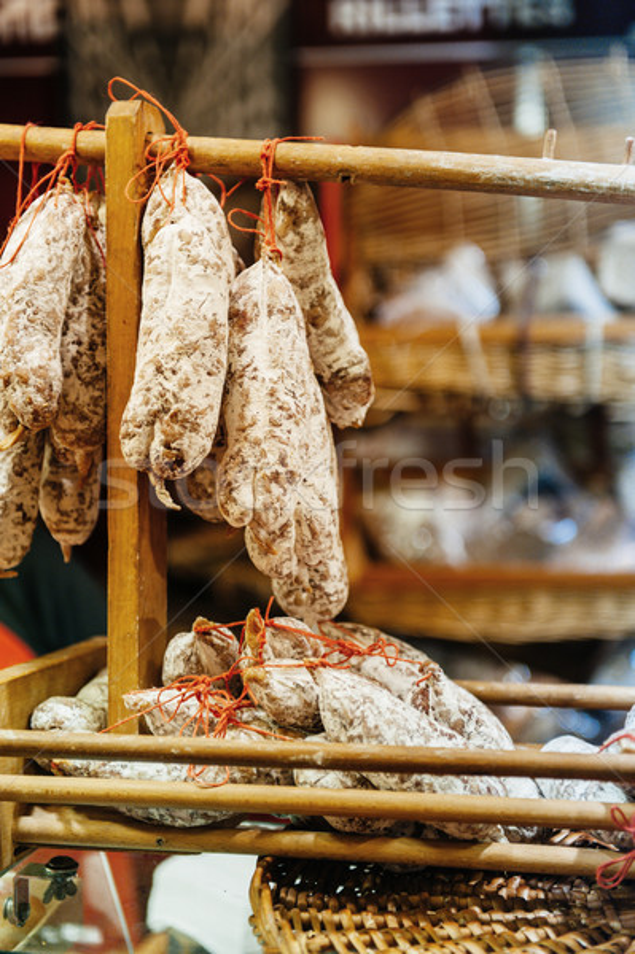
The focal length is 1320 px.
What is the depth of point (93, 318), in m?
1.07
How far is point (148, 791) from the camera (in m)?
0.94
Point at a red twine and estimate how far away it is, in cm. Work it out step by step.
Position in the image: (268, 193)
Edge pixels: (257, 234), (284, 135)
Apparent size = √((284 − 257)² + (234 − 135)²) = 103 px
Physical size ≈ 7.9 cm
Depth = focal length × physical size ÷ apparent size = 1320 × 7.9 ÷ 103 = 101.2 cm
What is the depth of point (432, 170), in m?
1.03
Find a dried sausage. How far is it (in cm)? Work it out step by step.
Position in the image: (323, 309)
Edge pixels: (288, 182), (355, 426)
Apparent size = √((355 − 288)² + (426 − 182)²) = 253 px
Physical size ≈ 20.5 cm
Depth = focal length × physical size ÷ apparent size = 1320 × 20.5 ÷ 253 = 107.0 cm
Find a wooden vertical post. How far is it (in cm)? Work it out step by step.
Position in the image: (124, 482)
Edge pixels: (124, 105), (134, 730)
Apparent size = √((134 − 124)² + (730 − 105)²) = 625 px
Physical size ≈ 50.5 cm
Depth = focal length × physical size ÷ apparent size = 1320 × 50.5 ÷ 625 = 106.7 cm
